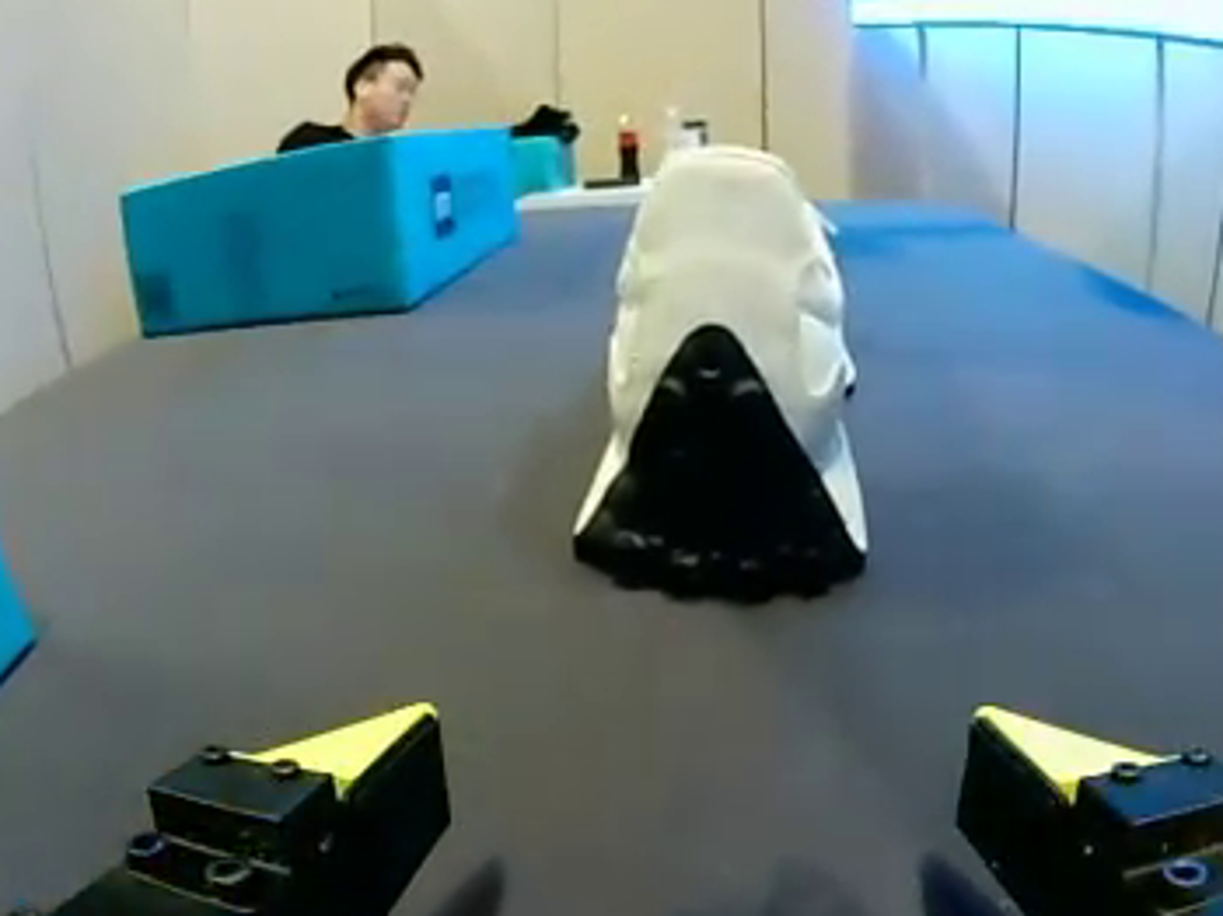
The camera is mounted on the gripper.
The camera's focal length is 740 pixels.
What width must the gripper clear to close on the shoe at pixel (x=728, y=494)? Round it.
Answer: approx. 7 centimetres
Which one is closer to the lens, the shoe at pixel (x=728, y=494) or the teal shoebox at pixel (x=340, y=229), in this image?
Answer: the shoe
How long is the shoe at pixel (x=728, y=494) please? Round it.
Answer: approx. 13 centimetres
